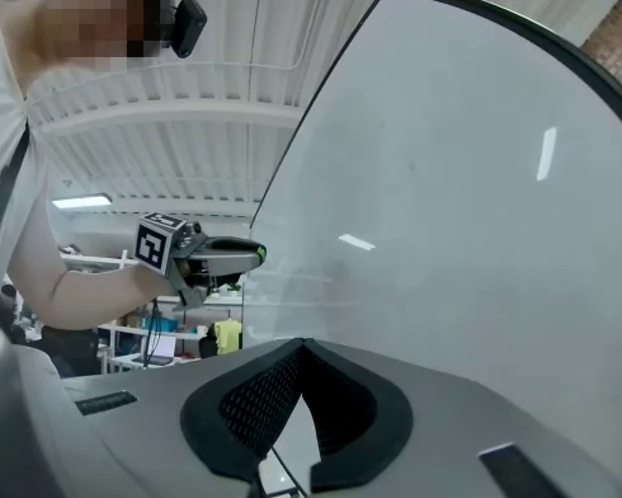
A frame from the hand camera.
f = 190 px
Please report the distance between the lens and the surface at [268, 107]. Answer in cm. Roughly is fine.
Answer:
It's about 139 cm away.
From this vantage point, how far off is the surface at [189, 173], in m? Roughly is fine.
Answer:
Its depth is about 2.07 m.
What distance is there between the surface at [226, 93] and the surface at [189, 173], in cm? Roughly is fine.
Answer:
I'd say 122 cm.
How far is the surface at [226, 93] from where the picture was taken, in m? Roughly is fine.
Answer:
Maybe 1.25 m.
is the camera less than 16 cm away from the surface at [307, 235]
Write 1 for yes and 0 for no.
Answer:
0
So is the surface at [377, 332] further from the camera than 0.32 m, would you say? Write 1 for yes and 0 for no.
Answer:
0
